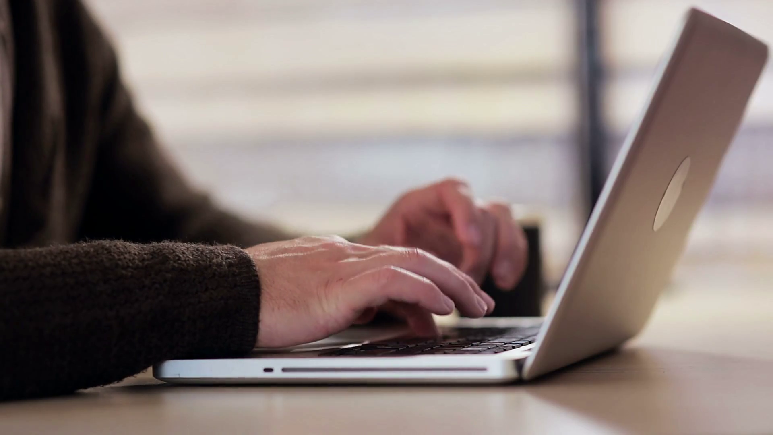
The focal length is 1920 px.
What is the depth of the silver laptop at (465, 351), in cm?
117.9
